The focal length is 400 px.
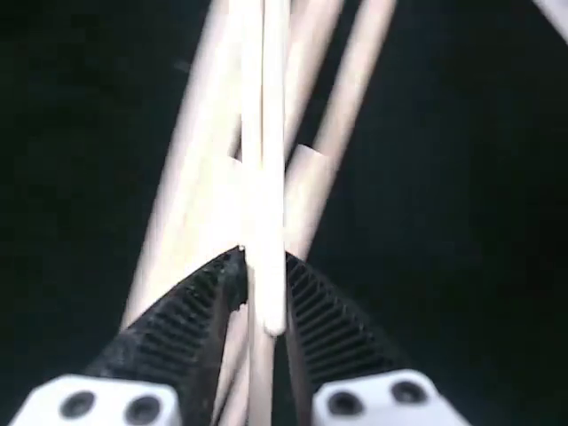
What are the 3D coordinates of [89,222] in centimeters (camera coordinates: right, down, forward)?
(-7.4, 0.6, 15.8)

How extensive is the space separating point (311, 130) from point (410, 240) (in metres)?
0.059

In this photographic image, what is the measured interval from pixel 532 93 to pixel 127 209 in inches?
6.31

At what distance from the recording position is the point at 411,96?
0.152 metres

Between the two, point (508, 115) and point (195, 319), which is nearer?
point (195, 319)

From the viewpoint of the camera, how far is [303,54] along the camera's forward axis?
0.148 metres

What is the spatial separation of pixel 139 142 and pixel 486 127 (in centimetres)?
13.2

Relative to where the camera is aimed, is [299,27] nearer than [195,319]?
No

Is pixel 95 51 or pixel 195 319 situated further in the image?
pixel 95 51

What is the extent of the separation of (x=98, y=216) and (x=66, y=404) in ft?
0.318

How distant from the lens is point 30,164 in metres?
0.155

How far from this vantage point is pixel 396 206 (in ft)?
0.519

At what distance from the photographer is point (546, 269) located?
162 millimetres

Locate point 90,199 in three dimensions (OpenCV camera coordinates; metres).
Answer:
(-0.073, -0.003, 0.157)

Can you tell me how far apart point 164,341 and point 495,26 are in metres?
0.153

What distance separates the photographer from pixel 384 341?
0.307 ft

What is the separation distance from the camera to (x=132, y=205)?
157mm

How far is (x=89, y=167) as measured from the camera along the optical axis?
6.10 inches

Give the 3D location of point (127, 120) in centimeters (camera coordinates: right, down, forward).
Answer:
(-5.7, -3.3, 15.2)

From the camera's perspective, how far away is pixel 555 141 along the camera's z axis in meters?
0.154

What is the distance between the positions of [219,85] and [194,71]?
1.0cm
